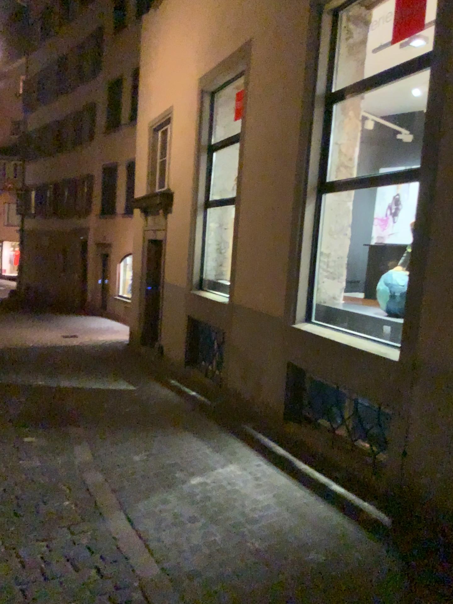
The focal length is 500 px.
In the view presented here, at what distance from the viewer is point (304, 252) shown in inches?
195

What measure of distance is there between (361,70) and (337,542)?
12.7 feet

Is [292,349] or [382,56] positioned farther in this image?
[292,349]

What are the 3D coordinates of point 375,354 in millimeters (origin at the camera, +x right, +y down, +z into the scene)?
(1163, 455, 3887)

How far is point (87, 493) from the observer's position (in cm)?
366

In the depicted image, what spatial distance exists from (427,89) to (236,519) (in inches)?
125

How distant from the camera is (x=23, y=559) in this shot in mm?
2777

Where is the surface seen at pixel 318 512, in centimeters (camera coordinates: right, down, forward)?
(65, 151, 348)

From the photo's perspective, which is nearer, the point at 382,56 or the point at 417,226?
the point at 417,226

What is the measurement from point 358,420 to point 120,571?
224 cm

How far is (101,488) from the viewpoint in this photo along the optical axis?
375 centimetres

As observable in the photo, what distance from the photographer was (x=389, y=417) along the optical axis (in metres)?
3.74

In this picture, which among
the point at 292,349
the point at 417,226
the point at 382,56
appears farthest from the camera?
the point at 292,349

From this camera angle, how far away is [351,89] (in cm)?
450

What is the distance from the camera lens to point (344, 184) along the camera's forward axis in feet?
14.6

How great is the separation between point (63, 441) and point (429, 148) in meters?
3.92

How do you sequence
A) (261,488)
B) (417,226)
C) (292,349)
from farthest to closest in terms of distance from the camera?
(292,349)
(261,488)
(417,226)

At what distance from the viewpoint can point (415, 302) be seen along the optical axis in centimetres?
349

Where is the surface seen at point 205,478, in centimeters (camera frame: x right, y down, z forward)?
(-16, 147, 400)

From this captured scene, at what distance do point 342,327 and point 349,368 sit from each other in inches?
24.2

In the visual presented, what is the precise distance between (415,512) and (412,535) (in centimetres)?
26

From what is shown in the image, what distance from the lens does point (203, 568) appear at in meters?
2.79

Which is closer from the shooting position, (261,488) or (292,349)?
(261,488)
